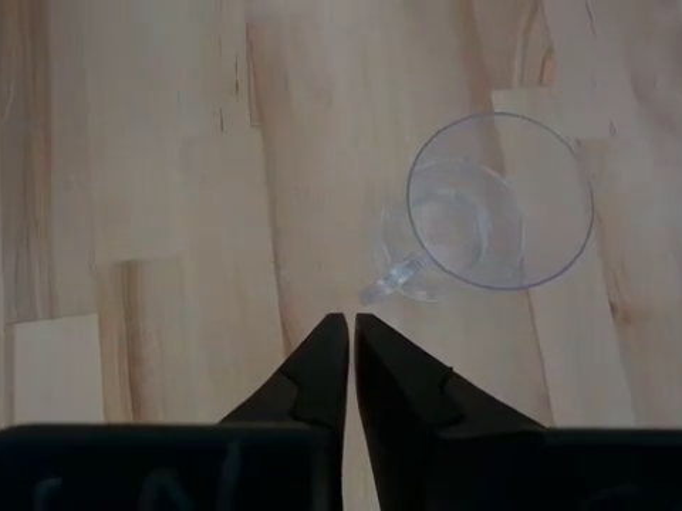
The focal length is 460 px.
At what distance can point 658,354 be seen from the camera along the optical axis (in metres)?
0.267

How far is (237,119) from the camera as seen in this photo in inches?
10.03

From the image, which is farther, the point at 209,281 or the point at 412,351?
the point at 209,281

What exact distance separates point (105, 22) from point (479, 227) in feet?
0.794

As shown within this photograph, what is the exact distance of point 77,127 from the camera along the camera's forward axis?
0.241 m

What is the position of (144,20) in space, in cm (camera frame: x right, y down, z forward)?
(-11.3, -13.4, 25.7)

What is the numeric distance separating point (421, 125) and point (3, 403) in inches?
10.37

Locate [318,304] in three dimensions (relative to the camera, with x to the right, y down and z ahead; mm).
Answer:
(-12, 26, 244)

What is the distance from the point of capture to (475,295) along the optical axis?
257 millimetres

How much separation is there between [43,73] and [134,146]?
6.6 cm

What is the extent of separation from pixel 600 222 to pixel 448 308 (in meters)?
0.107

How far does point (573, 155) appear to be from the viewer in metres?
0.280

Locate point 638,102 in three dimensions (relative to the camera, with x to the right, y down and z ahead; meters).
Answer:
(0.183, -0.094, 0.293)

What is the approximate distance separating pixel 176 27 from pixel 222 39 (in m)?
0.027

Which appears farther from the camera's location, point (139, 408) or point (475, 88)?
point (475, 88)

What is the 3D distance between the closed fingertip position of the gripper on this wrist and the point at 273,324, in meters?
0.136

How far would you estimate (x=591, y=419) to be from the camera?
0.255 metres

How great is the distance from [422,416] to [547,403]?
0.734 ft

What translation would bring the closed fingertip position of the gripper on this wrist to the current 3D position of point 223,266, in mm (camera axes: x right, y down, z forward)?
(-66, -15, 130)

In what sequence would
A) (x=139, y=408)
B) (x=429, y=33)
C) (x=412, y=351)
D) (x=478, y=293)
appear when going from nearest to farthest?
(x=412, y=351)
(x=139, y=408)
(x=478, y=293)
(x=429, y=33)

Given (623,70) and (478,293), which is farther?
(623,70)

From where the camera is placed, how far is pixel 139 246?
23.5 centimetres

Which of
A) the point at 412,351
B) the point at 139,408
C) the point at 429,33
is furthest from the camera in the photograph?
the point at 429,33

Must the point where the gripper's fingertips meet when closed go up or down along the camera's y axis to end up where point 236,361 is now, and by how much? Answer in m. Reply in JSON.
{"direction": "down", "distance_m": 0.034}

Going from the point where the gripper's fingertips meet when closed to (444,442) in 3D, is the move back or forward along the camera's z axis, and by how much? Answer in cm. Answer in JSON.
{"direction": "back", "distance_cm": 5.4}

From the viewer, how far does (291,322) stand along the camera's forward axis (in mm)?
240

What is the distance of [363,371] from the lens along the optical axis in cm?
9.3
